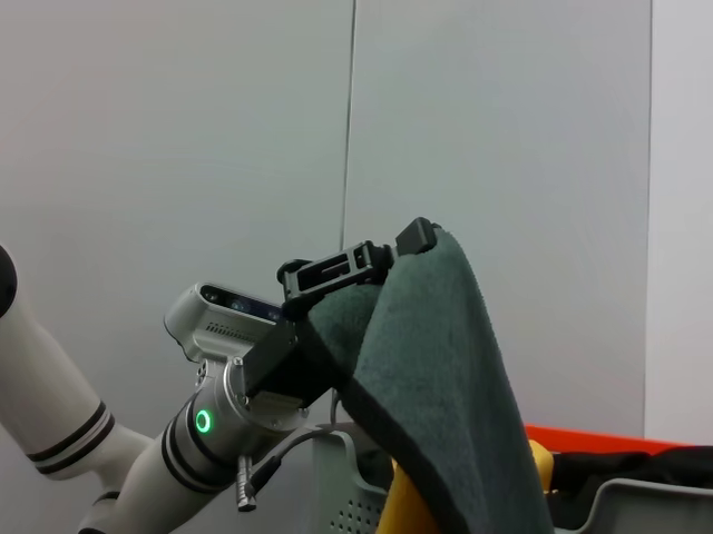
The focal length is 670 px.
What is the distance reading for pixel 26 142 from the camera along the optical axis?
69.4 cm

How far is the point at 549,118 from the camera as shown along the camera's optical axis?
819 millimetres

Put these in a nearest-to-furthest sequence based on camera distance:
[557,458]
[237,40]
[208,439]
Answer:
[208,439] < [557,458] < [237,40]

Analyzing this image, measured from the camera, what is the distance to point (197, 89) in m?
0.73

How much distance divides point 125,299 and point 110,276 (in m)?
0.03

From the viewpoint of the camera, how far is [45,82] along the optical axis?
701mm

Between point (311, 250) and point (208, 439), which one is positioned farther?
point (311, 250)

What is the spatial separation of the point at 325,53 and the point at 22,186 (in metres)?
0.35

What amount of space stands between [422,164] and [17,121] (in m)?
0.43

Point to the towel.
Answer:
[446, 368]

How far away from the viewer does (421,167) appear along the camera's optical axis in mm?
779

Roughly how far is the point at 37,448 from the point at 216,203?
13.19 inches

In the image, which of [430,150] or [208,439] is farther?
[430,150]

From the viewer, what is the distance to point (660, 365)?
0.80 metres

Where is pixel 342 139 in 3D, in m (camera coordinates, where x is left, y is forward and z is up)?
(0.024, 0.762, 0.147)

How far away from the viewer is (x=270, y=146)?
0.74 meters

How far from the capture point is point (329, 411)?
0.74 m

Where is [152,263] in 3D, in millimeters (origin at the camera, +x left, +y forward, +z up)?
(223, 713, 6)
